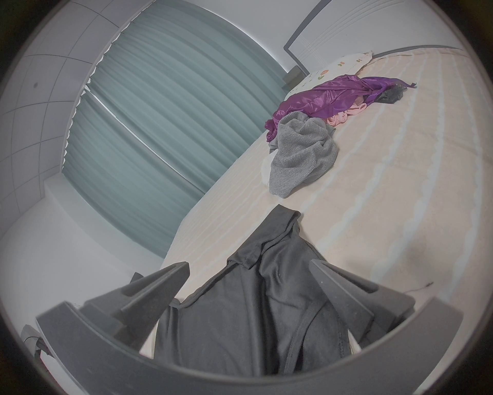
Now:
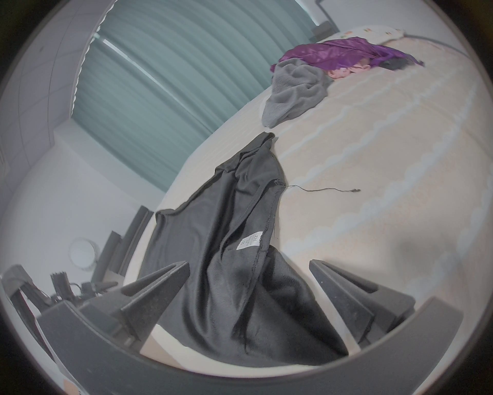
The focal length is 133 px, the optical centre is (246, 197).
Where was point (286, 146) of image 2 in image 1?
[323, 229]
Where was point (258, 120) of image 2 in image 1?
[262, 186]
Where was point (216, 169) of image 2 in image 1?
[229, 260]
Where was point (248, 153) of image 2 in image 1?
[271, 242]
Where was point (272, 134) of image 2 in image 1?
[297, 213]
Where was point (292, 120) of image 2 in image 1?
[310, 187]
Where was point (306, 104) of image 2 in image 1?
[324, 166]
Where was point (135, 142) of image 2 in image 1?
[127, 205]
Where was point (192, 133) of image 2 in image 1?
[184, 195]
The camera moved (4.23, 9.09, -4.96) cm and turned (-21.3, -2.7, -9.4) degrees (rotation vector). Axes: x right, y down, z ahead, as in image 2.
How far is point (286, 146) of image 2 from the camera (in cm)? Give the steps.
Same point in image 1: (323, 229)
Lens distortion: too large to triangulate
Estimated depth ≈ 22.5 cm
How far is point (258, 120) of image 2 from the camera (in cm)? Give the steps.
Same point in image 1: (262, 186)
Lens distortion: too large to triangulate
Estimated depth ≈ 43.3 cm
